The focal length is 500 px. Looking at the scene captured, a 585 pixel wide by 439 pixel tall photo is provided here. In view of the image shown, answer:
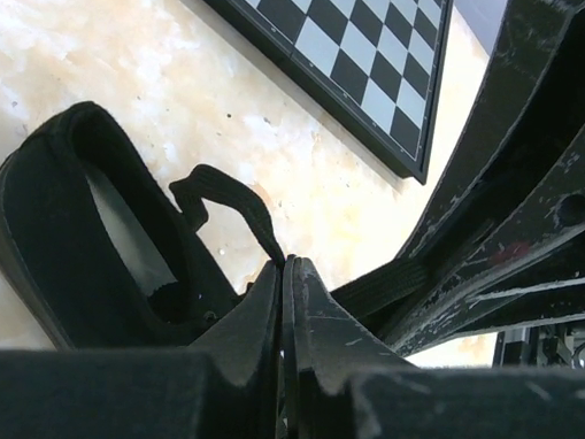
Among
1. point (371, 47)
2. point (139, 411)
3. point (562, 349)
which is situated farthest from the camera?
point (562, 349)

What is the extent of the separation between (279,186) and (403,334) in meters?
0.191

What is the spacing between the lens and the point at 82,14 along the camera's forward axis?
27.0cm

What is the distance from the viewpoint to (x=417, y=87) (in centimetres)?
45.1

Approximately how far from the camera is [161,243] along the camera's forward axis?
0.720 ft

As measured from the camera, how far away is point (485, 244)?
145mm

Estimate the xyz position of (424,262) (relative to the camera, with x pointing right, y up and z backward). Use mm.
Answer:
(43, -14, -161)

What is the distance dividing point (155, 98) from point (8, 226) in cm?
12.4

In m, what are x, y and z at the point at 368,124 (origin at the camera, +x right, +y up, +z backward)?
(0.059, 0.074, -0.385)

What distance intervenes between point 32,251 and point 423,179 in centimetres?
31.0

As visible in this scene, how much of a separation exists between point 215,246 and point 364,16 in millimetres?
255

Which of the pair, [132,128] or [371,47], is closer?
[132,128]

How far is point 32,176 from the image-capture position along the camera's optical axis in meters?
0.187

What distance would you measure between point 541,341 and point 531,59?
1.498 ft

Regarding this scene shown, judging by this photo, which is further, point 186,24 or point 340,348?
point 186,24

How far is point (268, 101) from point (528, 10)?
23.6cm

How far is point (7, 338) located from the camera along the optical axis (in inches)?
8.29

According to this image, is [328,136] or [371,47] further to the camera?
[371,47]

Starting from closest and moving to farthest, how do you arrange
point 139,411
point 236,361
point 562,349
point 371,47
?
point 139,411 → point 236,361 → point 371,47 → point 562,349

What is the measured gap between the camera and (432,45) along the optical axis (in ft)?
1.620

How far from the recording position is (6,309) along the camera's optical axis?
0.213 meters

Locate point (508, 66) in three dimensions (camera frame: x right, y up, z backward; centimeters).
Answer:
(6.1, 4.3, -13.9)

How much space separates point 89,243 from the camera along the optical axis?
0.188 metres
